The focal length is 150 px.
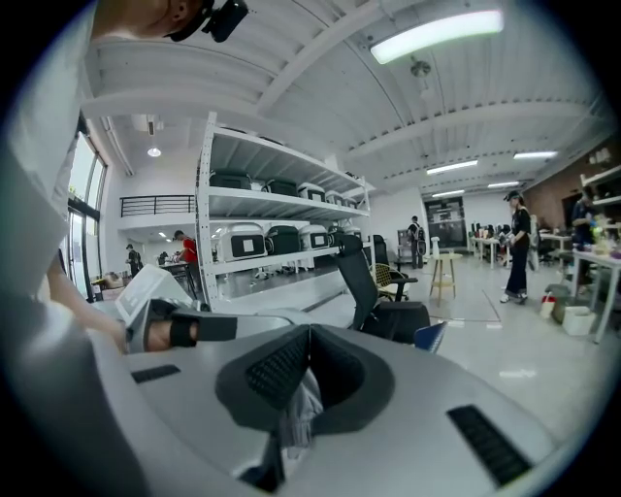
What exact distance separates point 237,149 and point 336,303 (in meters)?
2.101

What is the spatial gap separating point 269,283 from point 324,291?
8.084ft

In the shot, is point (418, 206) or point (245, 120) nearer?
point (245, 120)

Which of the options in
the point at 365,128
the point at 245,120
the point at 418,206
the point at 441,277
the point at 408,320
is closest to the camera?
the point at 408,320

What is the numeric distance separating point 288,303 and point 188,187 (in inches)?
267.12

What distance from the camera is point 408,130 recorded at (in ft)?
5.739

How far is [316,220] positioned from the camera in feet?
7.015

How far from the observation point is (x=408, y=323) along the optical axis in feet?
2.799

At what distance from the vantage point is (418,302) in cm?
70.0

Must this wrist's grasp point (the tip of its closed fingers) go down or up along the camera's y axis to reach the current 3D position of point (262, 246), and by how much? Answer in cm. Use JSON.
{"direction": "up", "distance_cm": 8.7}

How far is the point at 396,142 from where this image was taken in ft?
6.560

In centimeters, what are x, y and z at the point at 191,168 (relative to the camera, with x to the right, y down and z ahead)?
(-498.0, -341.3, 459.4)

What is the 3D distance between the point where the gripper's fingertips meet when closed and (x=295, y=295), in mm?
1221

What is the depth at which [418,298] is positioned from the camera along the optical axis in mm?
2045

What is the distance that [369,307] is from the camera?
41.46 inches

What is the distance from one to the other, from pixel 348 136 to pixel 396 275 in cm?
242.3

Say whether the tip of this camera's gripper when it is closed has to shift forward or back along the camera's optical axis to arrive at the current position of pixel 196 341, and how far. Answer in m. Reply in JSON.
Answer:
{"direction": "back", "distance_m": 0.019}

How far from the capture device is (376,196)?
4.914 meters

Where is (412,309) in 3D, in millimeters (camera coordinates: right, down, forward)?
(543, 314, 669)

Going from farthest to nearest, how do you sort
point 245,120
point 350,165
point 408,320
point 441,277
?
1. point 350,165
2. point 441,277
3. point 245,120
4. point 408,320

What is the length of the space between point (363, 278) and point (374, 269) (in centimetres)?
96.1

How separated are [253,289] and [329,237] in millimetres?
2315

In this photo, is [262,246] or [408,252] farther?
[408,252]

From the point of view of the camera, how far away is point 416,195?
405.7 centimetres

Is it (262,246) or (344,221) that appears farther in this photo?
(344,221)

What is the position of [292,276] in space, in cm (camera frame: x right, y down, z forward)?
(-54.7, 71.9, 407.8)

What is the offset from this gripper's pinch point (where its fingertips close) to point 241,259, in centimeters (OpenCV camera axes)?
(-46.7, 0.7, 81.9)
